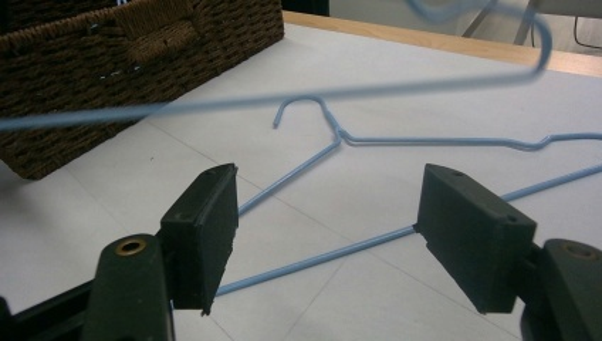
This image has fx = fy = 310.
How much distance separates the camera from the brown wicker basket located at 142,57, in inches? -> I'd say 12.7 in.
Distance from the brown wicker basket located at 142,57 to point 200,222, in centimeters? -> I'd say 31.9 cm.
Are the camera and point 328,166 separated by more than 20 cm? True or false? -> True
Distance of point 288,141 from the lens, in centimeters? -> The depth is 29.5 cm.
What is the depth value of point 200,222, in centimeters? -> 7.0 cm or so.
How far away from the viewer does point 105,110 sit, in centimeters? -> It's 32.0 cm away.
